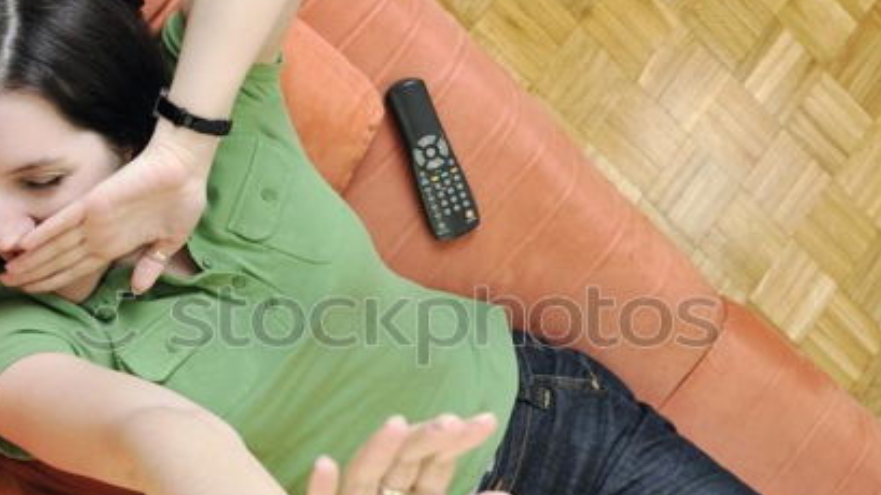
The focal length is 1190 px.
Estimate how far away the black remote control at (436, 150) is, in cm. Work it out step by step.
Edges: (400, 79), (460, 238)
Real size parallel to the image plane ≈ 22.8 cm
Size in the image = √((460 − 400)² + (238 − 79)²) = 170 px
Depth = focal length × real size ÷ size in the image = 1190 × 22.8 ÷ 170 = 159.6 cm
